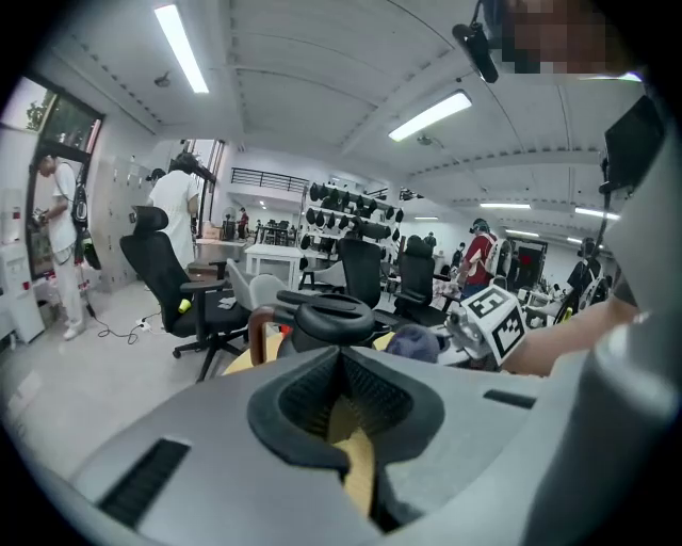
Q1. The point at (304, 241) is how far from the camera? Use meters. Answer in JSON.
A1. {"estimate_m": 2.605}

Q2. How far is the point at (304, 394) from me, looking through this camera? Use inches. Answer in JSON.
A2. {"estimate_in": 2.8}

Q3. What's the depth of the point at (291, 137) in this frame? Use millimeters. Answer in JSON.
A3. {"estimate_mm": 2712}

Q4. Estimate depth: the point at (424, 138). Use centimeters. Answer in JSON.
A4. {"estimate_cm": 167.8}

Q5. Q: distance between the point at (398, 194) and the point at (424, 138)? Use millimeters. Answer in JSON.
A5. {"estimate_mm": 2099}

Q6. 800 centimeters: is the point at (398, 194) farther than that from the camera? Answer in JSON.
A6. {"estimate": false}

